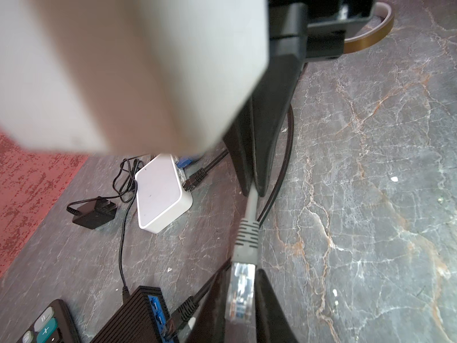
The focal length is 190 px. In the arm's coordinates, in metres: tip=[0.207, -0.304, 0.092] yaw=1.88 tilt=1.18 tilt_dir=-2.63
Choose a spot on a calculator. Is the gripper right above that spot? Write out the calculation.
Calculator: pixel (53, 326)
Spot straight below the gripper: (239, 282)
Gap right in the image: about -0.280 m
Gap up in the image: about -0.011 m
Image right, in the arm's axes = (cos(yaw), sin(yaw)) = (cos(1.88), sin(1.88)) = (-0.304, 0.953)
Image up, in the arm's axes = (-sin(yaw), cos(yaw)) = (-0.953, -0.304)
Move = gap right * image right + gap up * image up = -0.280 * (-0.304, 0.953) + (-0.011) * (-0.953, -0.304) = (0.096, -0.263) m
Goal = tip + move = (0.207, -0.304) + (0.096, -0.263) = (0.303, -0.567) m
Distance to move = sqrt(0.096^2 + (-0.263)^2) = 0.280 m
Lined up (within 0.02 m)? 0.280 >= 0.02, so no
